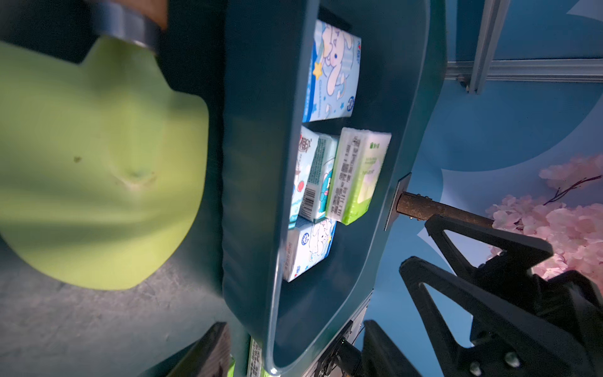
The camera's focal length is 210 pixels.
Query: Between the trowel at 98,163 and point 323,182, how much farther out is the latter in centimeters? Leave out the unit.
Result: 10.6
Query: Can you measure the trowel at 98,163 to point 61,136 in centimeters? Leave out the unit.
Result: 1.2
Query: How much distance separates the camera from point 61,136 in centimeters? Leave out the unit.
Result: 7.1
